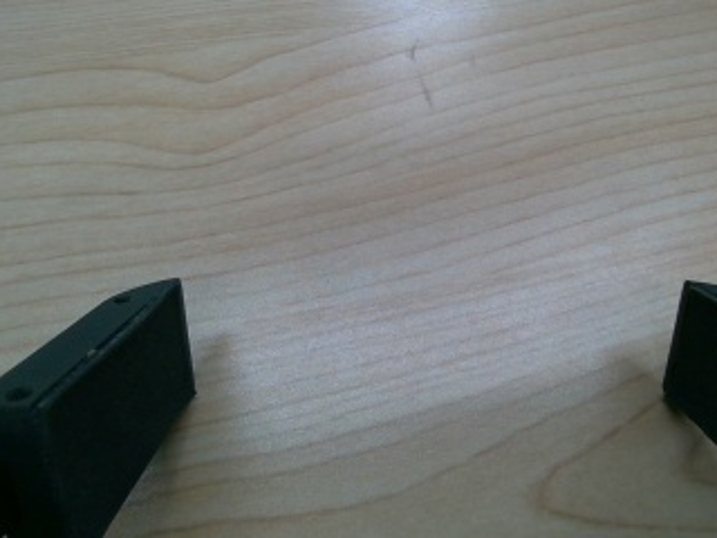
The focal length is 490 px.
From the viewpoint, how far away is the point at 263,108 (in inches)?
5.09

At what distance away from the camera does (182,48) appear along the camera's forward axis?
5.54 inches

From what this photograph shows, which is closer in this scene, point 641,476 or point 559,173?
point 641,476

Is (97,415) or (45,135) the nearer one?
(97,415)

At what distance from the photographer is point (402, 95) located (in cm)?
12.9

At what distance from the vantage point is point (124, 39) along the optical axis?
0.469ft

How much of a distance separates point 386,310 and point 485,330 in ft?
0.069

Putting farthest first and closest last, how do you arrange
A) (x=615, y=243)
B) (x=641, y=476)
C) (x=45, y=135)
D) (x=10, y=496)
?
(x=45, y=135) > (x=615, y=243) > (x=641, y=476) > (x=10, y=496)

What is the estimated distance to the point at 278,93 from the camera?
13.2cm

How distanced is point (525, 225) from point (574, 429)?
4.5cm

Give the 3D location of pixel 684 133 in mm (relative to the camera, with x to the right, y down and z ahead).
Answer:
(84, -35, 120)

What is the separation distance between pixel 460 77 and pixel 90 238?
102 millimetres

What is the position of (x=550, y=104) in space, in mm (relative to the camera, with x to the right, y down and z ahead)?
(51, -44, 126)

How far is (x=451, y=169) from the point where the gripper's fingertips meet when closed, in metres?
0.032

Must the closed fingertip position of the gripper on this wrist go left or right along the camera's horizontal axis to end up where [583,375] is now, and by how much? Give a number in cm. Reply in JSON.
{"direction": "right", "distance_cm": 2.9}

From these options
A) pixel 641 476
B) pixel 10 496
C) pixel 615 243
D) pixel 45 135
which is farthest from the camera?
pixel 45 135

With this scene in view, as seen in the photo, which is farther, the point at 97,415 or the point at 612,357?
the point at 612,357

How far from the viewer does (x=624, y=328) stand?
0.099 meters

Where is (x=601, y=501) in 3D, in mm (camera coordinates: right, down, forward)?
(44, 42, 86)

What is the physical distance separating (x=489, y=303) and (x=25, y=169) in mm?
117

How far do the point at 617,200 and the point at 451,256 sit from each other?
1.70 inches

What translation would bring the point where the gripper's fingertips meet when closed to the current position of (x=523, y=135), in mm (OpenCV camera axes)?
(26, -41, 10)

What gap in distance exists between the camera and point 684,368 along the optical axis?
0.079 metres

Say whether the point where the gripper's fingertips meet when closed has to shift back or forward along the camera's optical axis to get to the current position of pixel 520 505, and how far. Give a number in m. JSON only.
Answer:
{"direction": "back", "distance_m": 0.026}

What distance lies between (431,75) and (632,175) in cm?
5.9

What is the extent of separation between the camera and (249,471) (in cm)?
9.1

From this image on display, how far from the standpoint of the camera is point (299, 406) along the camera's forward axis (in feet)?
0.314
